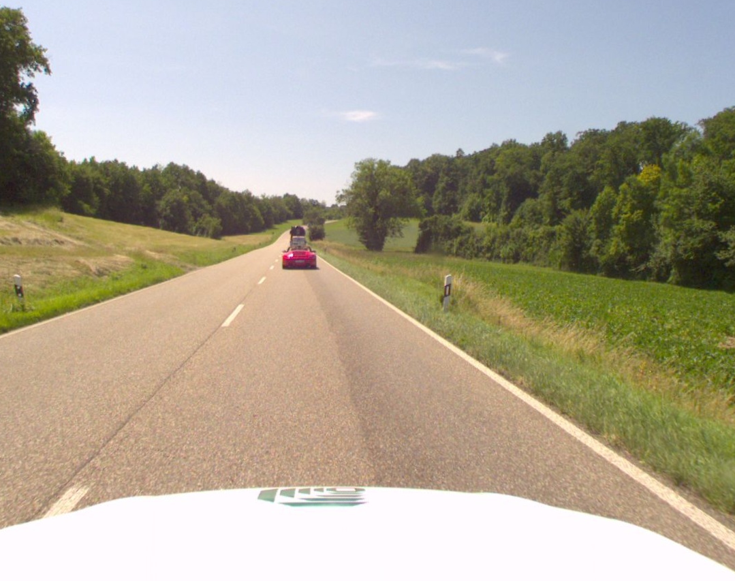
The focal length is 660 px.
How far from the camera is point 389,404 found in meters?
6.28

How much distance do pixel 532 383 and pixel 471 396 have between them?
0.84 m

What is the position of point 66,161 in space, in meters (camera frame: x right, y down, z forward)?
(-34.88, -14.56, 71.58)

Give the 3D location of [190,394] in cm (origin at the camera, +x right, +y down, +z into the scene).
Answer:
(-183, 102, 659)

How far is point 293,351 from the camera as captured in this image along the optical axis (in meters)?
9.16

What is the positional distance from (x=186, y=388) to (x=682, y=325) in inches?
1145

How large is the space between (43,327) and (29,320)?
100 centimetres

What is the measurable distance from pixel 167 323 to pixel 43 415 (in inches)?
256

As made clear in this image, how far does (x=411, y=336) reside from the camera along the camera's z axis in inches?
421

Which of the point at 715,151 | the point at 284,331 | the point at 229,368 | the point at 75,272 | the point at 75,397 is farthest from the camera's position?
the point at 715,151

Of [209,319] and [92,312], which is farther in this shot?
[92,312]

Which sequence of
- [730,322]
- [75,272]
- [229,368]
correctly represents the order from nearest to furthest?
[229,368]
[75,272]
[730,322]

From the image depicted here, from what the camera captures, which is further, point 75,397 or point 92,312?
point 92,312

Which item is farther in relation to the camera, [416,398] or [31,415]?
[416,398]

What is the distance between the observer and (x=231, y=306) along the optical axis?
50.3ft

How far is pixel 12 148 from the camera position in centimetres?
6387

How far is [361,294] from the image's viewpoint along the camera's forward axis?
19.0 m

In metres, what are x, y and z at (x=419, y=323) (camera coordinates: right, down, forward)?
(0.84, 0.57, 12.26)

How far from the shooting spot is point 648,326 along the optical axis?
2833 centimetres

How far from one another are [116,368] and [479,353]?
466 cm

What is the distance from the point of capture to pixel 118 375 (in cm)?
747

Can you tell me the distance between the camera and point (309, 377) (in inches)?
297

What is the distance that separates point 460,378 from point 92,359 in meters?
4.79
